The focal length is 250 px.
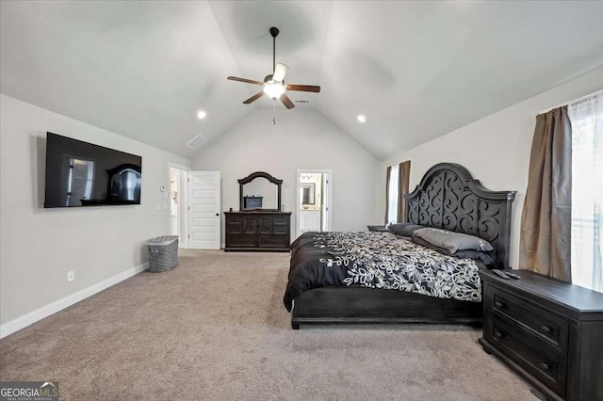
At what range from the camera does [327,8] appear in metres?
2.82

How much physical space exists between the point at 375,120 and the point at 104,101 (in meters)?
4.24

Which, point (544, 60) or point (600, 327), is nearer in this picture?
point (600, 327)

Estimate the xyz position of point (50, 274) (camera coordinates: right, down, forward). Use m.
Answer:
(-2.85, 0.84, 2.81)

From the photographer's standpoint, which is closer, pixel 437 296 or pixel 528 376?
pixel 528 376

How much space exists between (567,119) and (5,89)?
5.06 m

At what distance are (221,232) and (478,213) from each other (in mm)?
5543

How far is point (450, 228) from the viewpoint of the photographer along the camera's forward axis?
3.58 meters

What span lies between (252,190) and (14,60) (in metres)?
4.62

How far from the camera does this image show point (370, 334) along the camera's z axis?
2420 millimetres

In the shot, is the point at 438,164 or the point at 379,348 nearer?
the point at 379,348

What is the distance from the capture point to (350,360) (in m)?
2.04

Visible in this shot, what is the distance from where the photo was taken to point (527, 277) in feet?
6.84

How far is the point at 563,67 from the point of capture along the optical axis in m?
2.06

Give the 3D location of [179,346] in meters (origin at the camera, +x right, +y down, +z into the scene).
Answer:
(-1.09, 1.31, 2.21)

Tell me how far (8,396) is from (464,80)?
15.4 ft

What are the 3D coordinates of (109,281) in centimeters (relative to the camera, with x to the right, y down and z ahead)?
(-287, 122, 370)

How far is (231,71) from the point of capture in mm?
4359

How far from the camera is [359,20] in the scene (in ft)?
8.93

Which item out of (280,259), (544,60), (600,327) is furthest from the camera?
(280,259)

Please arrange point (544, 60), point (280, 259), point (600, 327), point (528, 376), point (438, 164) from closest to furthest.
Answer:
point (600, 327)
point (528, 376)
point (544, 60)
point (438, 164)
point (280, 259)

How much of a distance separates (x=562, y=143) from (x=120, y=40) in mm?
4328

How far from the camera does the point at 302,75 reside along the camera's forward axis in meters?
4.59
